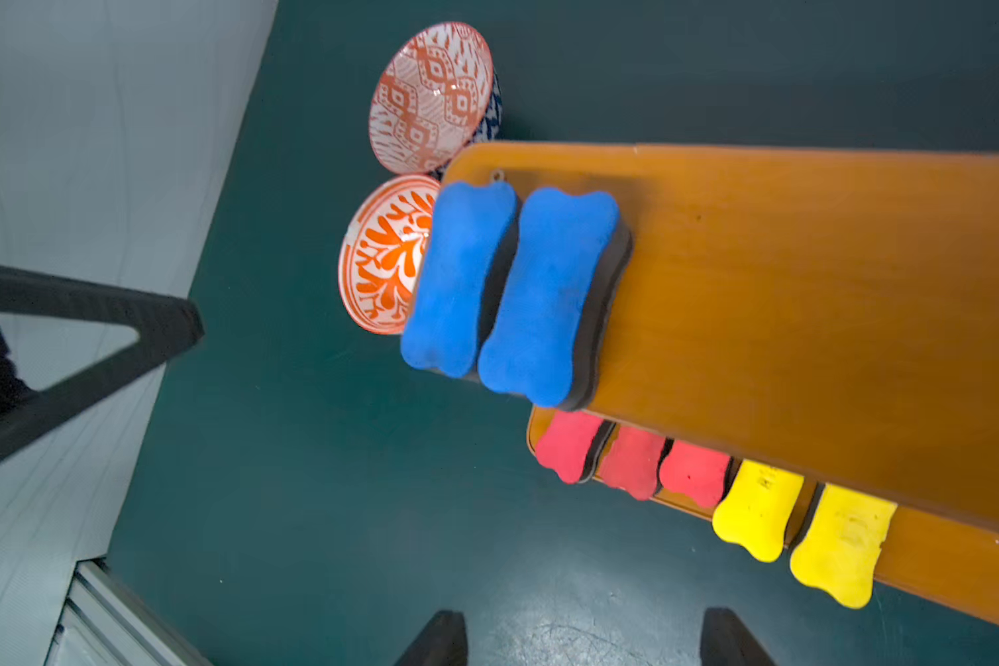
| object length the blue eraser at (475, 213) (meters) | 0.069 |
